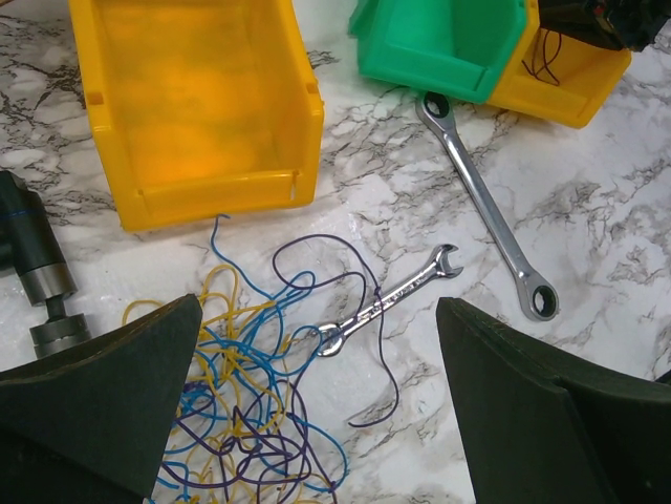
Query: If I'm looking through this camera, how far away is the small wrench located at <390, 302>, in cm?
Result: 31.9 cm
Query: State how much farther from the camera pixel <458, 39> is than pixel <311, 194>. In cm, please.
Result: 10.5 cm
Query: Between pixel <226, 34> and pixel <149, 309>, which is nearer the lens?
Result: pixel <149, 309>
Query: Give the 3D distance separating pixel <594, 150> and the small wrench located at <390, 302>. In cm, please.
Result: 30.7 cm
